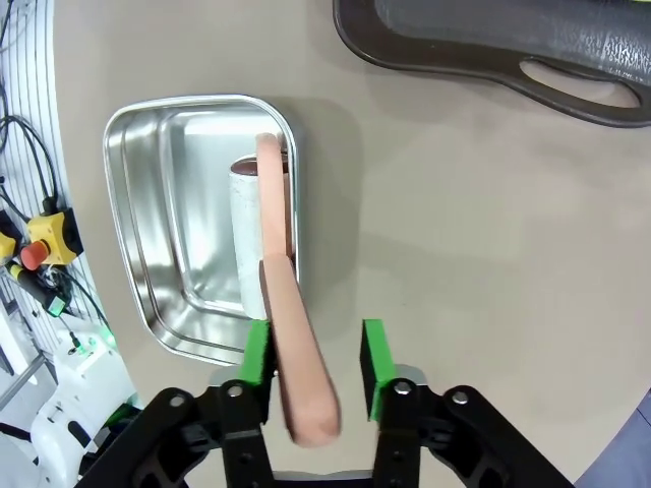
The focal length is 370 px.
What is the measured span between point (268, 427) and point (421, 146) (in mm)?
328

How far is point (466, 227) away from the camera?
0.228 metres

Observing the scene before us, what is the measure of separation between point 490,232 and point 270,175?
0.479ft

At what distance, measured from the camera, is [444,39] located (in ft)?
0.577

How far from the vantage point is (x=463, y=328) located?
26.3 centimetres

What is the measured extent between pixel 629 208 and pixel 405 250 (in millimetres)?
168

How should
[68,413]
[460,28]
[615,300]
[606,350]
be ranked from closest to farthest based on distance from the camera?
[460,28], [615,300], [606,350], [68,413]

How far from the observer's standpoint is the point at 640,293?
21.6cm

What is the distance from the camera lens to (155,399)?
9.3 centimetres

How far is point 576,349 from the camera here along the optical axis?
25.0cm

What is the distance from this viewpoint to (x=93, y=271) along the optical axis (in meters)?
0.325

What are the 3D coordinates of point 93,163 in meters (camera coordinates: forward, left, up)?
(0.266, 0.201, 0.075)

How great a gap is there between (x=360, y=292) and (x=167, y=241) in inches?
6.01

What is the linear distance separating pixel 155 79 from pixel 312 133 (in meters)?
0.124

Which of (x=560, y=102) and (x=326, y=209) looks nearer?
(x=560, y=102)

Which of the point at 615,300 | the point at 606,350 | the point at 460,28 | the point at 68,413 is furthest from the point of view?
the point at 68,413

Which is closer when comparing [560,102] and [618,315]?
[560,102]

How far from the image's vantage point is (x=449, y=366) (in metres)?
0.283

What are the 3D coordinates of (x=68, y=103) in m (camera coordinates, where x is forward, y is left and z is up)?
(0.245, 0.223, 0.128)

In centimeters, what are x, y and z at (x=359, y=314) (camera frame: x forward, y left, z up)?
(27.7, -2.5, -4.8)

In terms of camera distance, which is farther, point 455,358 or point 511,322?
point 455,358

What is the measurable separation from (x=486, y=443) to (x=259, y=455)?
57 mm

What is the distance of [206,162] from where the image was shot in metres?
0.245
